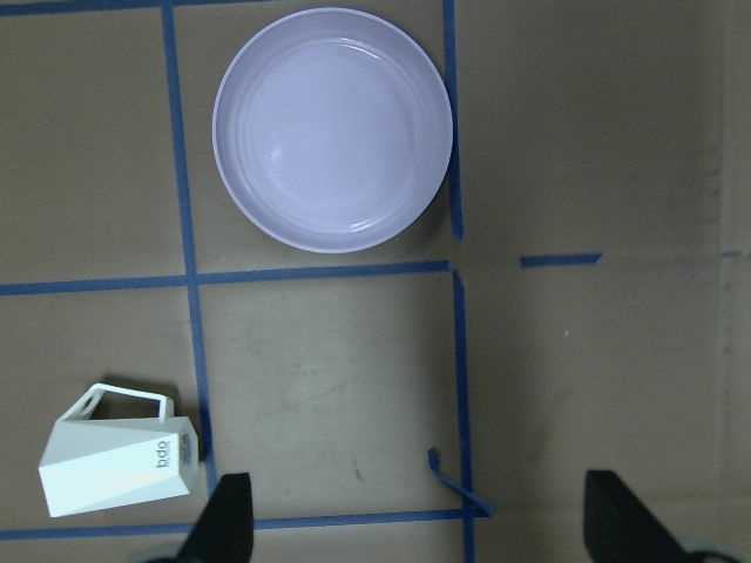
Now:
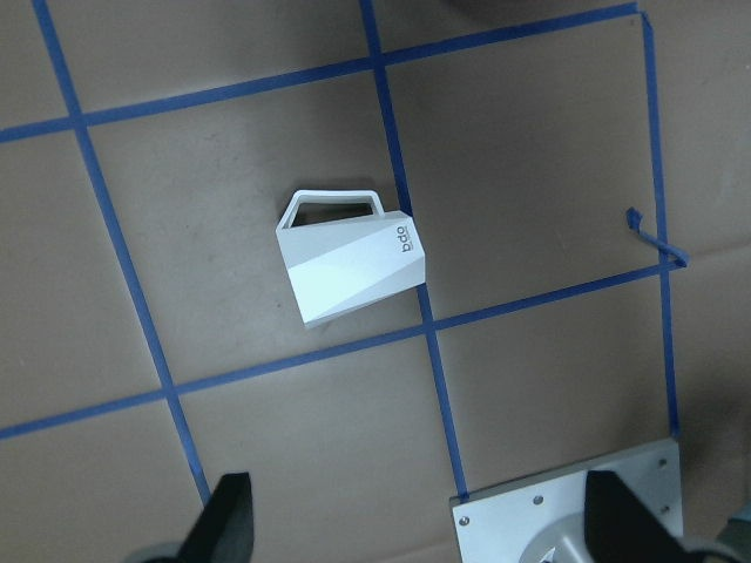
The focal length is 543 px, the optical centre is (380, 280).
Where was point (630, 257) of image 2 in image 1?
[430, 496]
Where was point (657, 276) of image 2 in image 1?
[460, 520]
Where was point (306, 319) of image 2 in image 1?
[54, 515]
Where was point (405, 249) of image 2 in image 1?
[160, 464]
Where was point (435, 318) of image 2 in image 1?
hidden
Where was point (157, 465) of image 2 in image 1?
out of view
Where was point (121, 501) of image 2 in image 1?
out of view
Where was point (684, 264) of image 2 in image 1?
[489, 514]
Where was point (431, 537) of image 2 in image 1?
out of view
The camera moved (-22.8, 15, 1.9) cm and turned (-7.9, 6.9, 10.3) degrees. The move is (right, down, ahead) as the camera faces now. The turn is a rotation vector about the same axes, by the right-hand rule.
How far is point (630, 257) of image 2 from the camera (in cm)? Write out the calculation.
Same point in image 1: (430, 496)
Lens distortion: small
Corrected for the turn = (430, 496) rotated by (7.9, -6.9, -10.3) degrees = (393, 406)
Parallax in x = 393 - 630 = -237 px
Pixels from centre = 393 - 380 = 13 px
Depth = (focal length * move right - pixels from centre * move ahead) / parallax = (543 * (-22.8) - 13 * 1.9) / (-237) = (-12380.4 - 24.7) / (-237) = -12405.1 / (-237) = 52.3 cm
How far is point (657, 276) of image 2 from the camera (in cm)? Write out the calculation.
Same point in image 1: (460, 520)
Lens distortion: small
Corrected for the turn = (460, 520) rotated by (7.9, -6.9, -10.3) degrees = (425, 422)
Parallax in x = 425 - 657 = -232 px
Pixels from centre = 425 - 380 = 45 px
Depth = (focal length * move right - pixels from centre * move ahead) / parallax = (543 * (-22.8) - 45 * 1.9) / (-232) = (-12380.4 - 85.5) / (-232) = -12465.9 / (-232) = 53.7 cm
